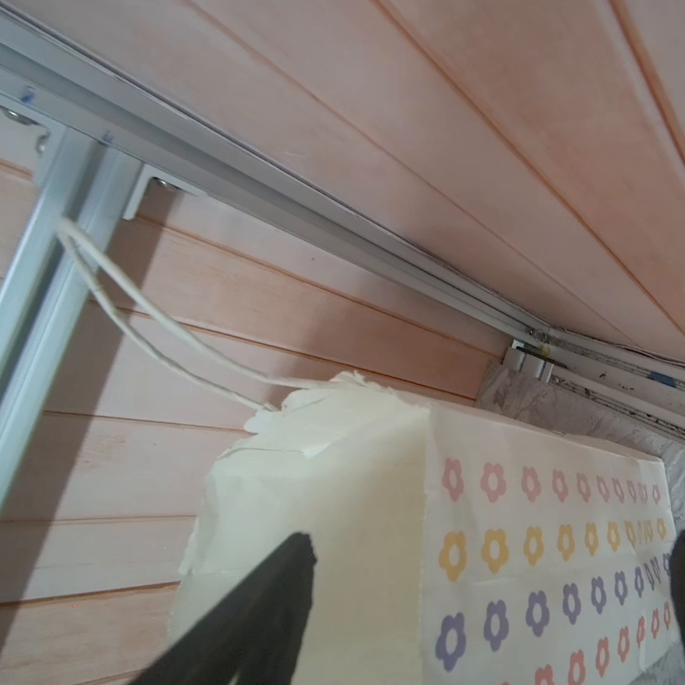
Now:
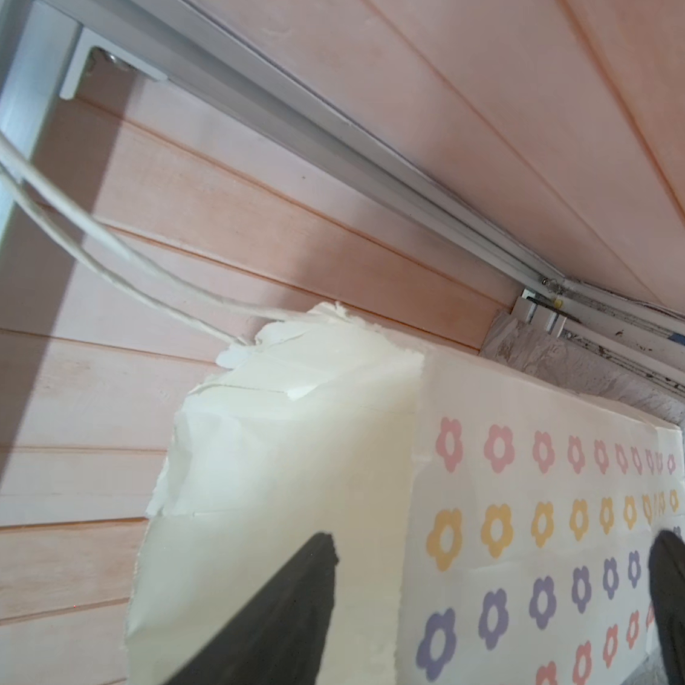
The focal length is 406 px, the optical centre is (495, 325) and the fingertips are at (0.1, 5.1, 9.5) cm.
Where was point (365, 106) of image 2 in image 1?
[366, 200]
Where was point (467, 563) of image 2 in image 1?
[471, 576]
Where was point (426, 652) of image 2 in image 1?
[443, 646]
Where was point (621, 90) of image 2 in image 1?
[568, 201]
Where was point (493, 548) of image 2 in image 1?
[492, 565]
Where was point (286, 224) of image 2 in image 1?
[298, 300]
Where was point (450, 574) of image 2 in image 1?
[458, 584]
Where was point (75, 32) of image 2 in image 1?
[138, 168]
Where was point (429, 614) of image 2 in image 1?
[443, 615]
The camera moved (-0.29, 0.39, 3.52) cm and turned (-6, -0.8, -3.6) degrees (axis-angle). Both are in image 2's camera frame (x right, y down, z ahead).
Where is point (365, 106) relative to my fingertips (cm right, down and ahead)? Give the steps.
Same point in image 1: (366, 200)
Lens distortion: small, but non-square pixels can throw off triangulation
Depth ≈ 20.9 cm
Right of the camera ≈ -6.7 cm
Down from the camera ≈ -10.5 cm
Offset = (right, down, depth) − fingertips = (-6.7, -10.5, 20.9) − (0.1, 5.1, 9.5) = (-6.8, -15.6, 11.4) cm
Would closing now pinch that exact spot? no
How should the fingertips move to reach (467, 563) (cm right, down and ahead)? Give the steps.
Same point in image 1: (471, 576)
Lens distortion: small, but non-square pixels can throw off triangulation
Depth ≈ 11.0 cm
Right of the camera ≈ -0.7 cm
Down from the camera ≈ 6.0 cm
Offset = (right, down, depth) − fingertips = (-0.7, 6.0, 11.0) − (0.1, 5.1, 9.5) = (-0.8, 0.9, 1.5) cm
Would closing now pinch that exact spot? maybe
